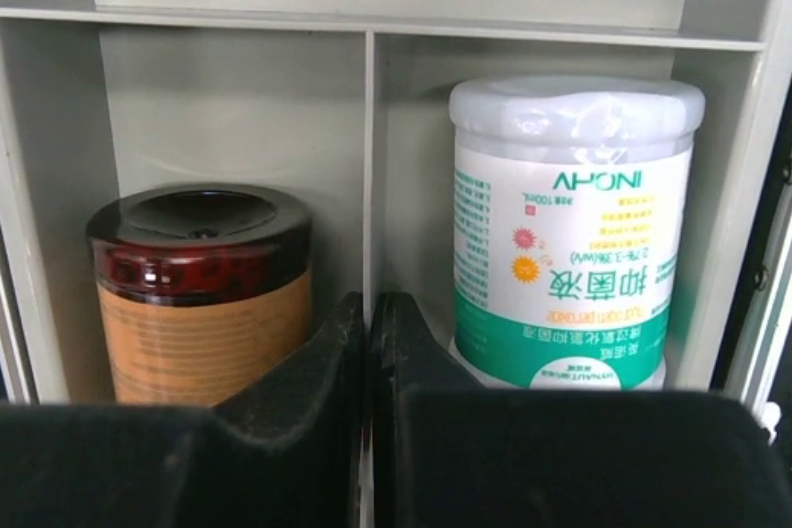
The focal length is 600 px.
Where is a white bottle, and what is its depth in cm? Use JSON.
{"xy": [574, 162], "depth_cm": 9.8}
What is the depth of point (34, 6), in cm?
11.2
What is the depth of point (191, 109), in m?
0.14
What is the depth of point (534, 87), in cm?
10.6
